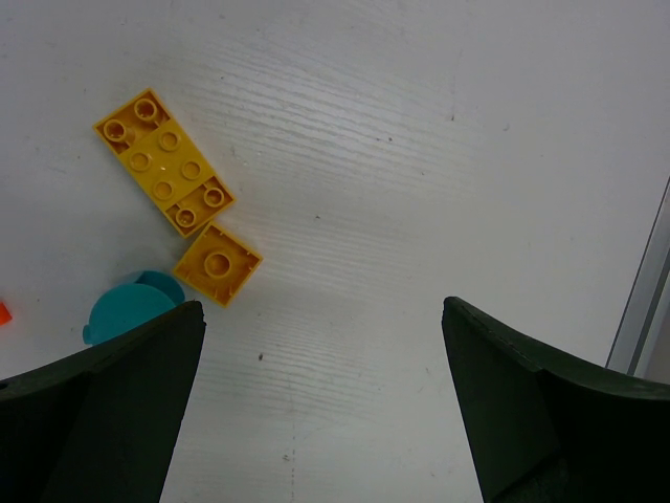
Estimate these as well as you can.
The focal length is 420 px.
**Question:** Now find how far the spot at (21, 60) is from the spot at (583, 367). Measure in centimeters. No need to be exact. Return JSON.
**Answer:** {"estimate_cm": 24}

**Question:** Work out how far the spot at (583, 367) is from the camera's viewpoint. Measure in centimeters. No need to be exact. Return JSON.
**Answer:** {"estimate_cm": 8}

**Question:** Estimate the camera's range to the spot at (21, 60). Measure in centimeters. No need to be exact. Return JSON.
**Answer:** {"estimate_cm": 19}

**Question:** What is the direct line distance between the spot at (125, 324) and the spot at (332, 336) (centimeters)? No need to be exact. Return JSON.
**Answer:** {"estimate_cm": 11}

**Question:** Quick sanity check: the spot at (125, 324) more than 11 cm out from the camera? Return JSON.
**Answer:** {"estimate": true}

